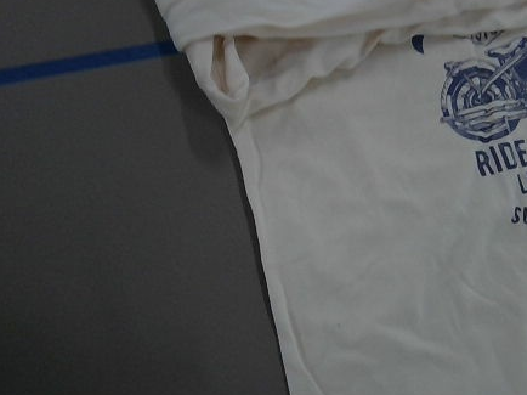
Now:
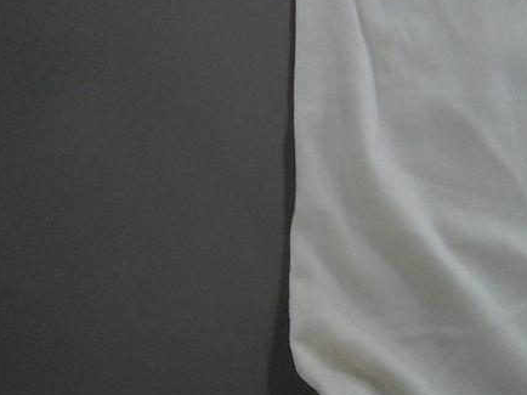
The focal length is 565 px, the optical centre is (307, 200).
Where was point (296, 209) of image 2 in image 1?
out of view
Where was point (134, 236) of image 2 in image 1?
out of view
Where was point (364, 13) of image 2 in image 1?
out of view
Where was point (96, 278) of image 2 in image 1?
out of view
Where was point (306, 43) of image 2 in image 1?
out of view
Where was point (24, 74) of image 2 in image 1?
out of view
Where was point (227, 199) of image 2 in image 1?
out of view
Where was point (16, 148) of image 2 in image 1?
out of view
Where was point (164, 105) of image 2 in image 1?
out of view
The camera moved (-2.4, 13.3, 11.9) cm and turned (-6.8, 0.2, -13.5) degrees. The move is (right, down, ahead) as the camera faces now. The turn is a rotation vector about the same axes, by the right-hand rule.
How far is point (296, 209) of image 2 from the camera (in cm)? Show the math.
Match in image 1: out of view, so can't triangulate
Depth ≈ 17.1 cm
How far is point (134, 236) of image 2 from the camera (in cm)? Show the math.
Match in image 1: out of view, so can't triangulate
Depth ≈ 16.3 cm
